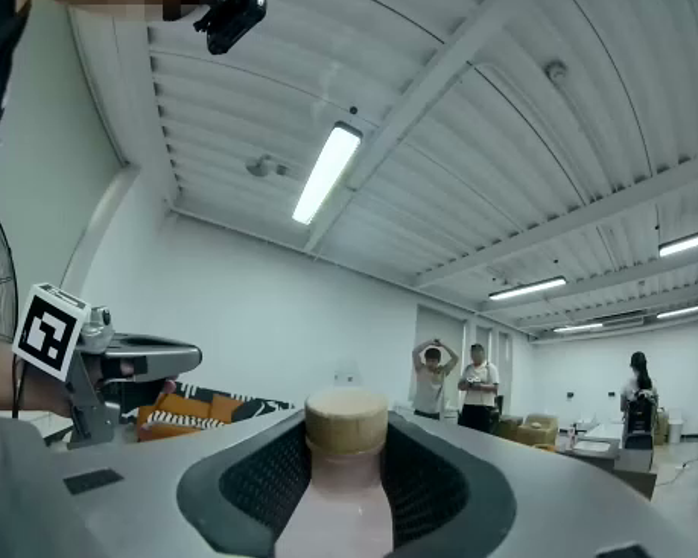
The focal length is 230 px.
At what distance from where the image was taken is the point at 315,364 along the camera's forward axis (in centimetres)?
306.8

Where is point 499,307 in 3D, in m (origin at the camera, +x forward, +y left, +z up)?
(4.206, -3.068, -0.534)

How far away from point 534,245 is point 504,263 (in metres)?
0.926

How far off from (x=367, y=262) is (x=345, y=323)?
103.2 cm

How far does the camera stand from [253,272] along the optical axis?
10.223 feet

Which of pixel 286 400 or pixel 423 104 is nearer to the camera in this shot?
pixel 423 104

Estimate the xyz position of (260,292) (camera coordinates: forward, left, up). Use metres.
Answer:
(3.077, 1.221, -0.176)

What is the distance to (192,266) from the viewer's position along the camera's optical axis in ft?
9.154

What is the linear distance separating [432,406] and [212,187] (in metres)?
3.782

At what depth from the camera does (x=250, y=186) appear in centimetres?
250.1

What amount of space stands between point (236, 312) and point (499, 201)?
332.1 centimetres

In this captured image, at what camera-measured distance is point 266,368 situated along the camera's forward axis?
9.158 ft

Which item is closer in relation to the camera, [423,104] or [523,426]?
[423,104]

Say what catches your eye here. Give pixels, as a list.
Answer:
- container [344, 543]
- tan cap [349, 420]

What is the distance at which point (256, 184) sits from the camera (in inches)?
97.33

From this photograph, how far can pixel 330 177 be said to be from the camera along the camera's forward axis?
1.708 meters

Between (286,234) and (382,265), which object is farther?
(382,265)

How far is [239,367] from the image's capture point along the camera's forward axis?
8.724 feet
